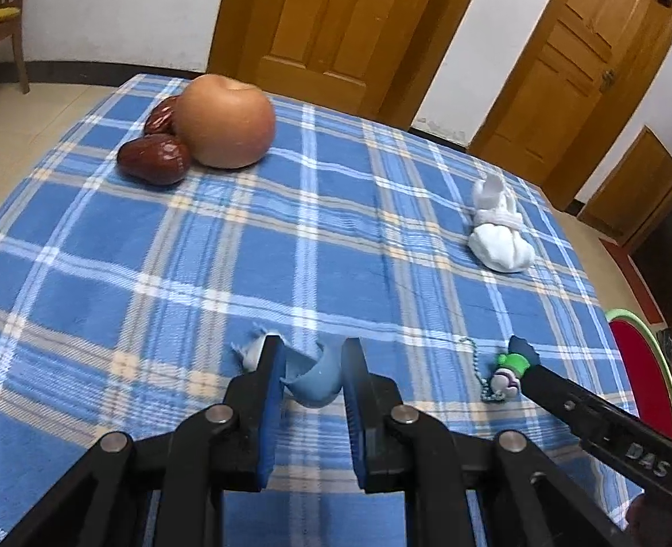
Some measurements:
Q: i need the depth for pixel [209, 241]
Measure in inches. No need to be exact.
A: 8 inches
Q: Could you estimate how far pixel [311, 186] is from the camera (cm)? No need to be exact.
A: 26 centimeters
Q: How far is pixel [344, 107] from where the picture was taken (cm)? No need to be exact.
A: 168 centimeters
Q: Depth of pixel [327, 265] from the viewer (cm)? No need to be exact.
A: 22 centimeters
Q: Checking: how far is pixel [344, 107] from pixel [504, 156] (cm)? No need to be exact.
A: 105 centimeters
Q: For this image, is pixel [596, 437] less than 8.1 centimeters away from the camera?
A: No
